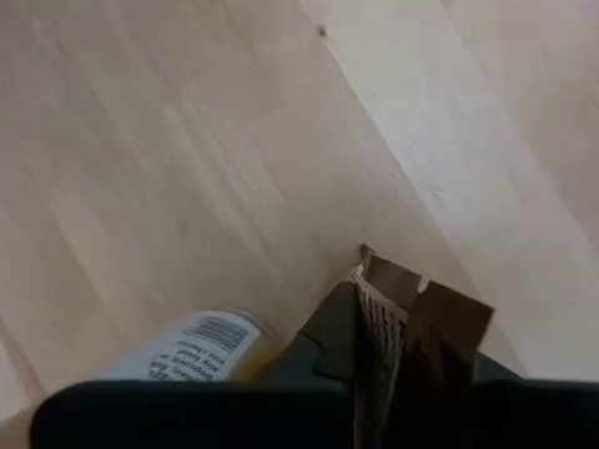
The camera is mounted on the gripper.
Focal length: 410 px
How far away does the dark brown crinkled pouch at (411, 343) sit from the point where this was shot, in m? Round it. 0.07 m
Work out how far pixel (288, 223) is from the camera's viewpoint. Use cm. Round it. 17 cm
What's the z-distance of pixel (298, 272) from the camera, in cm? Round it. 17 cm
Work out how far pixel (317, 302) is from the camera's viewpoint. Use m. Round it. 0.17 m
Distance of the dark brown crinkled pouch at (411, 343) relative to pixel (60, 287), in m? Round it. 0.17 m
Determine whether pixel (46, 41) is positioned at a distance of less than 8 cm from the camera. no
